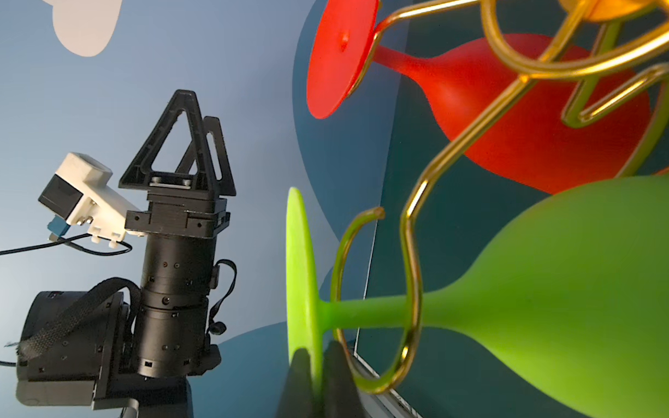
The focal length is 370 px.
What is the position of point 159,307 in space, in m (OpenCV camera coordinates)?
(-0.134, 0.068, 0.285)

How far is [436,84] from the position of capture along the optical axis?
19.4cm

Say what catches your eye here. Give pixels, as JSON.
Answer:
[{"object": "lime-green wine glass", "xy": [634, 297]}]

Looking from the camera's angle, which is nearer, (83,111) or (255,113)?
(83,111)

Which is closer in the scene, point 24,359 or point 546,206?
point 546,206

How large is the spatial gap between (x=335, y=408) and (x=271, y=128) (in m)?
0.63

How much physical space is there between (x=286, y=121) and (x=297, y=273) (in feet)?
2.01

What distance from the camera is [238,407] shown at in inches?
27.52

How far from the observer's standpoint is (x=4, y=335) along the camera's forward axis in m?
0.54

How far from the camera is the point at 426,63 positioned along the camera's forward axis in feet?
0.64

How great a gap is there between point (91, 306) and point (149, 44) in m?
0.46

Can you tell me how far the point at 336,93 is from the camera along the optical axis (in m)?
0.17

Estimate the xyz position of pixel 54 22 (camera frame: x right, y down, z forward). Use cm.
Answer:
(-43.2, -26.9, 50.8)

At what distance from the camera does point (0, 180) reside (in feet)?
1.67

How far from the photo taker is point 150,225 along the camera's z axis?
0.27 m

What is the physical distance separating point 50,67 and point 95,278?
31.3 centimetres

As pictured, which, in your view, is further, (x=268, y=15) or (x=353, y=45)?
(x=268, y=15)

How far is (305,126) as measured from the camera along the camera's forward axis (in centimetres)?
69.5
